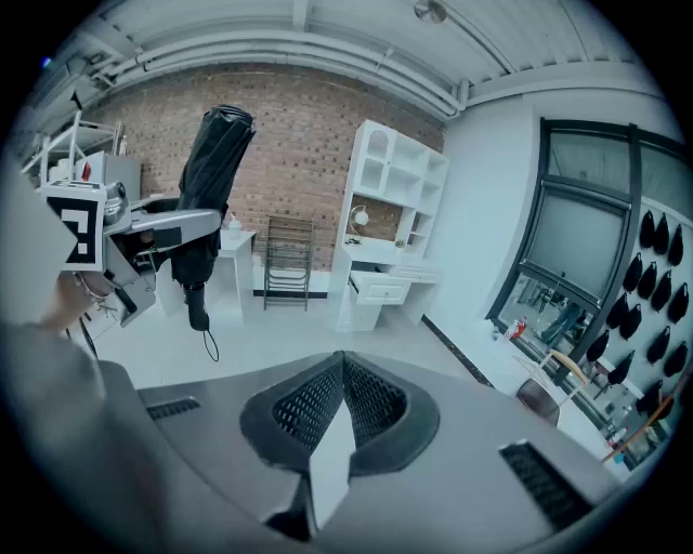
Depth of point x=382, y=272 from the viewer? Tell me briefly.
The z-distance from the camera to point x=382, y=272 is 4.9 feet.
Which of these two is further from the camera: the umbrella at x=212, y=162, point x=209, y=240? Use a full sentence.
Comparing the umbrella at x=212, y=162 with point x=209, y=240, the object at greater depth is point x=209, y=240.
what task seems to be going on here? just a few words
holding a folded umbrella
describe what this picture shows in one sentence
a fisheye view from a gripper in a room with a brick wall and white furniture, with another gripper on the left holding a folded black umbrella.
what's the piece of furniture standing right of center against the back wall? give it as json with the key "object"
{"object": "white desk with shelves"}
Point x=483, y=359 is it farther from camera than point x=408, y=157? Answer yes or no.
No.
